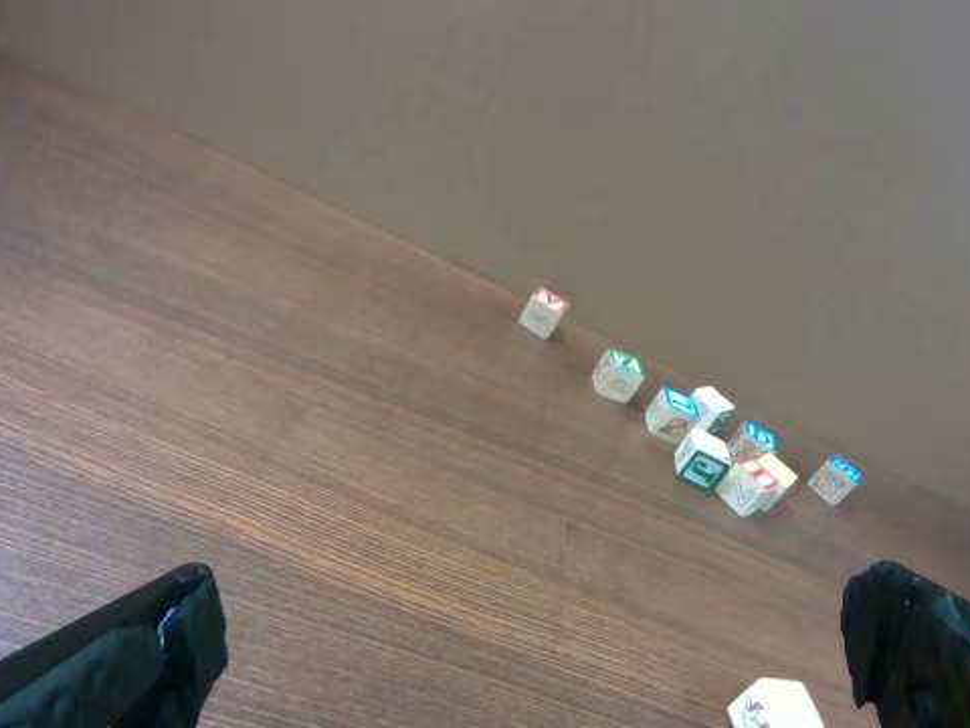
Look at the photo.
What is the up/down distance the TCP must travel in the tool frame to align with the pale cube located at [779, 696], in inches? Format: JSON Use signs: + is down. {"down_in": 8.0}
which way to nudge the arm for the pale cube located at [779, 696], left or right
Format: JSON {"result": "right"}
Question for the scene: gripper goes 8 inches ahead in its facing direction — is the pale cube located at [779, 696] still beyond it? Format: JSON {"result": false}
